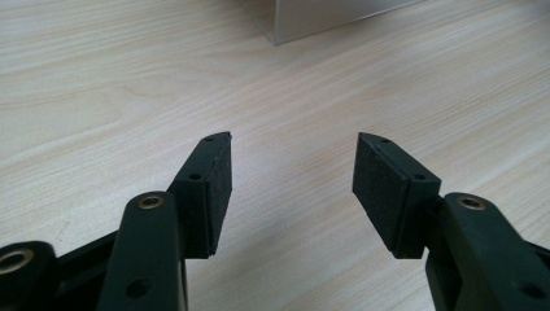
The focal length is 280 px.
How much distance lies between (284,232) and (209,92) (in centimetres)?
9.4

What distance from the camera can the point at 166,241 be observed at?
0.193 feet

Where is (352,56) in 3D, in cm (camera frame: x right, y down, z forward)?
(5.4, -6.8, 19.4)

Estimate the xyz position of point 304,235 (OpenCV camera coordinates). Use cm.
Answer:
(1.4, 3.8, 13.1)

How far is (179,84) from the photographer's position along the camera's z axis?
6.73 inches

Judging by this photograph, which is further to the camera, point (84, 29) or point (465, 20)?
point (465, 20)

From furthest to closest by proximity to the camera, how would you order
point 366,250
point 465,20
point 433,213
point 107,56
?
point 465,20, point 107,56, point 366,250, point 433,213

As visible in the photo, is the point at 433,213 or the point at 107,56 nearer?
the point at 433,213

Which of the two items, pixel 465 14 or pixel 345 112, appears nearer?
pixel 345 112

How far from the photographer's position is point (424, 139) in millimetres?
164

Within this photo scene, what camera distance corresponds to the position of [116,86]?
0.167 meters

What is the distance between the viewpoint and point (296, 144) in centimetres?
15.6

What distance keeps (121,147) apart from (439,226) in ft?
0.479

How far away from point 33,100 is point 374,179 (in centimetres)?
18.5

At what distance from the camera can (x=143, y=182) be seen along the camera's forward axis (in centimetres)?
13.8

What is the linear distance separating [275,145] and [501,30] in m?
0.215

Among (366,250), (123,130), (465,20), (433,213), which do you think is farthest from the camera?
(465,20)

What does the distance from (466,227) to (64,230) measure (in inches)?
5.95

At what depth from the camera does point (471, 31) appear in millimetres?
218

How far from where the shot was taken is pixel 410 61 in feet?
0.644

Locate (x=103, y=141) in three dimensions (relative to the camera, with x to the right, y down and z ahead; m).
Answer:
(-0.090, -0.007, 0.148)

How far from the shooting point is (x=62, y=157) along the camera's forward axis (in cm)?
14.2

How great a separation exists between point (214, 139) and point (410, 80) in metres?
0.150
